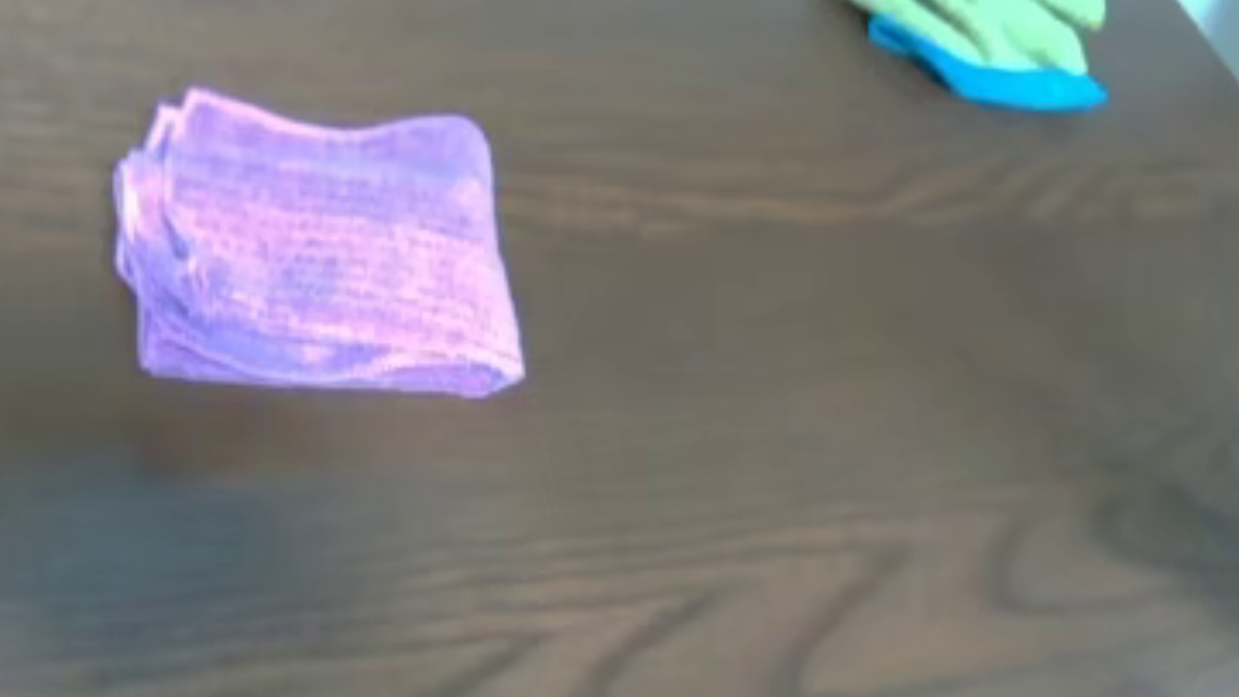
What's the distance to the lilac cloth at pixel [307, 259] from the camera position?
405 mm
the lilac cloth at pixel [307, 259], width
142 mm
